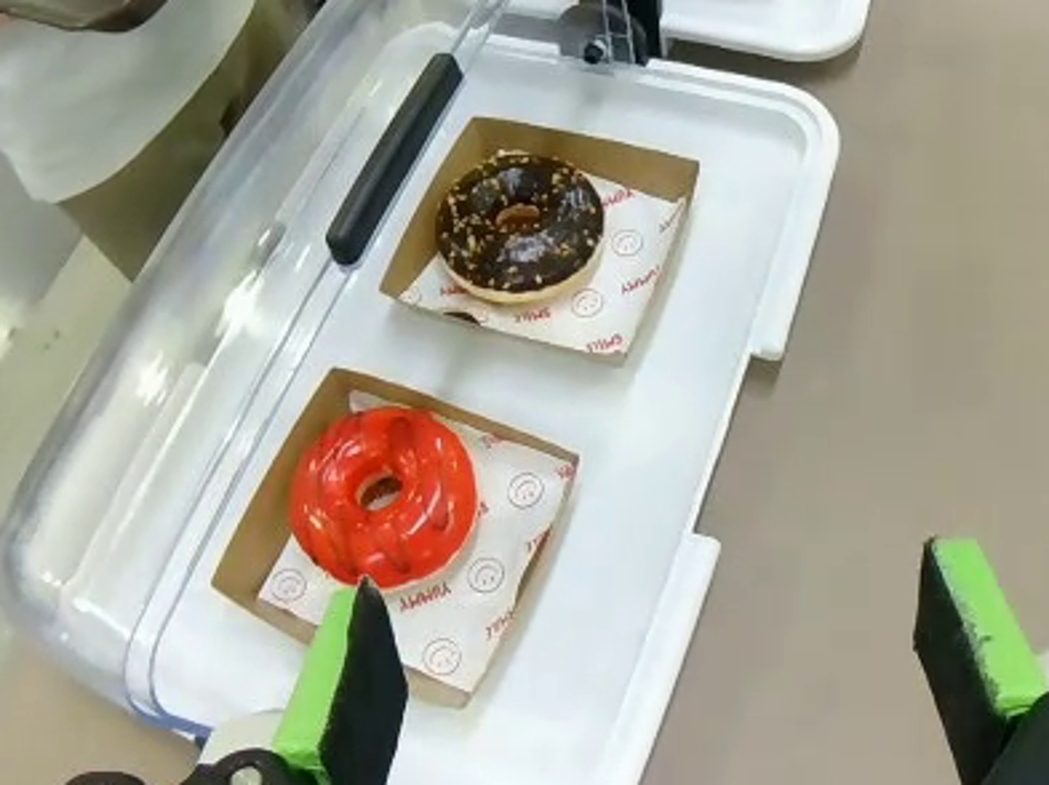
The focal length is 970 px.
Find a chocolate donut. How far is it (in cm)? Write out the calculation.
Pixel: (521, 222)
Opposite edges: (436, 228), (601, 228)
Span in the image = 601 − 436 = 165 px
Actual span ≈ 9.1 cm
Depth = focal length × actual span / span in the image = 970 × 9.1 / 165 = 53.5 cm
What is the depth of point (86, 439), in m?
0.32
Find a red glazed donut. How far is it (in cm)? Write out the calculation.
Pixel: (407, 540)
Opposite edges: (319, 565), (453, 431)
Span in the image = √((453 − 319)² + (565 − 431)²) = 190 px
Actual span ≈ 9.1 cm
Depth = focal length × actual span / span in the image = 970 × 9.1 / 190 = 46.5 cm
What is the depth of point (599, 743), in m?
0.40
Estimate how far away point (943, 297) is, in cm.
50.8
